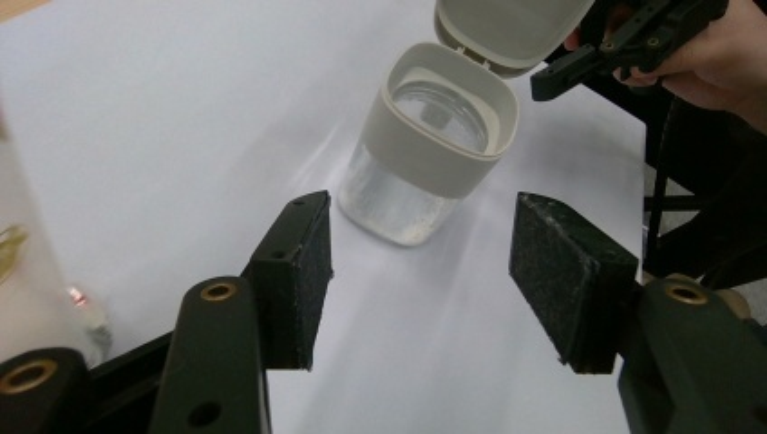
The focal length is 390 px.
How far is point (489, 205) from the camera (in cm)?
31.7
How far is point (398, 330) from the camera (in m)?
0.24
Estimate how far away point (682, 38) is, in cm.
24.2
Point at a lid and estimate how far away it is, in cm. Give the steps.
Position in the image: (509, 31)
Opposite edges: (438, 37), (565, 37)
Size in the image = 565 - 438 = 127 px
Real size ≈ 7.0 cm
Depth = focal length * real size / size in the image = 390 * 7.0 / 127 = 21.5 cm
